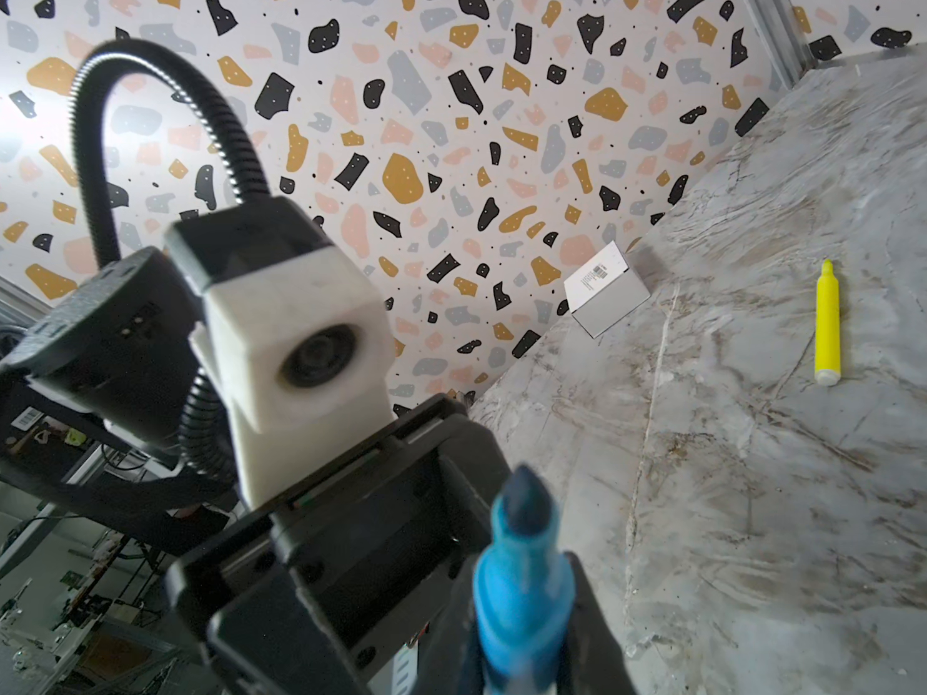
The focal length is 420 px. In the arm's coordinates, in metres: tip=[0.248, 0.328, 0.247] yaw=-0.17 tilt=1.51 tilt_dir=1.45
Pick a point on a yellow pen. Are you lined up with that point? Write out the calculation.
Yellow pen: at (827, 366)
Going straight down, the gripper lands: below the picture
Error right in the picture ≈ 0.117 m
Error up in the picture ≈ 0.199 m
Picture right, in the arm's axes = (cos(yaw), sin(yaw)) = (cos(-0.17), sin(-0.17)) = (0.986, -0.169)
Picture up, in the arm's axes = (-sin(yaw), cos(yaw)) = (0.169, 0.986)
Move = error right × picture right + error up × picture up = 0.117 × (0.986, -0.169) + 0.199 × (0.169, 0.986) = (0.149, 0.176) m
Goal = tip + move = (0.248, 0.328) + (0.149, 0.176) = (0.397, 0.504) m
Length of the move = √(0.149² + 0.176²) = 0.231 m
Lined up (within 0.02 m)? 0.231 ≥ 0.02, so no
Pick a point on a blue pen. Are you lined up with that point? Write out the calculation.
Blue pen: at (532, 642)
Going straight down, the gripper lands: below the picture
Error right in the picture ≈ 0.018 m
Error up in the picture ≈ -0.025 m, ignoring height (the point only appears above the landing spot because of the viewpoint)
Picture right, in the arm's axes = (cos(yaw), sin(yaw)) = (cos(-0.17), sin(-0.17)) = (0.986, -0.169)
Picture up, in the arm's axes = (-sin(yaw), cos(yaw)) = (0.169, 0.986)
Move = error right × picture right + error up × picture up = 0.018 × (0.986, -0.169) + (-0.025) × (0.169, 0.986) = (0.014, -0.028) m
Goal = tip + move = (0.248, 0.328) + (0.014, -0.028) = (0.262, 0.300) m
Length of the move = √(0.014² + (-0.028)²) = 0.031 m
Lined up (within 0.02 m)? 0.031 ≥ 0.02, so no
